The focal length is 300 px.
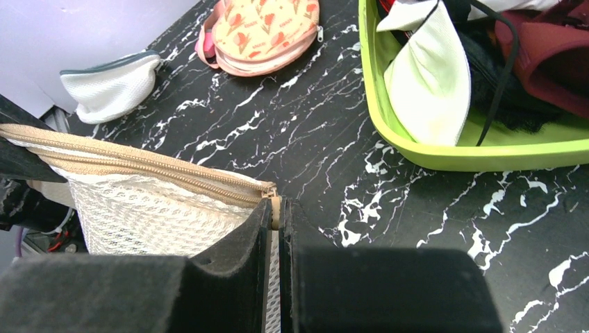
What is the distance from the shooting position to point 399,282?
32 mm

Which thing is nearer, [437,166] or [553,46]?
[553,46]

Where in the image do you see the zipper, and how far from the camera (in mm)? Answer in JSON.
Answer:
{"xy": [139, 163], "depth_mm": 133}

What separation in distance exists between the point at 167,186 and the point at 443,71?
0.267 m

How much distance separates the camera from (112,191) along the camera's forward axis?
0.137 meters

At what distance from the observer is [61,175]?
0.452ft

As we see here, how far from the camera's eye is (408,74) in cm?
32.9

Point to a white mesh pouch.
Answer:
(112,87)

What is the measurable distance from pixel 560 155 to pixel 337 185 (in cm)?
19.6

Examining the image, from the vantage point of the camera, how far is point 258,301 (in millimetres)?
83

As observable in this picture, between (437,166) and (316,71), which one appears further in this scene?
(316,71)

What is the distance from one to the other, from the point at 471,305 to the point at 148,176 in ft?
0.448

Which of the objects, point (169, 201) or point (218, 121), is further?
point (218, 121)

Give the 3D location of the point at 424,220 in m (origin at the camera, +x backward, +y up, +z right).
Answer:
(-0.295, -0.051, 0.128)

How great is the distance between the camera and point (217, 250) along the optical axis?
8.2cm

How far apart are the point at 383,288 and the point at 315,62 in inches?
17.75

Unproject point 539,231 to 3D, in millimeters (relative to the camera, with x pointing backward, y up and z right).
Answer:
(-259, -54, 213)

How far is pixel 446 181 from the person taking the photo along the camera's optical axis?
30.5cm

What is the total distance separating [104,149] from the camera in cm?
13.0
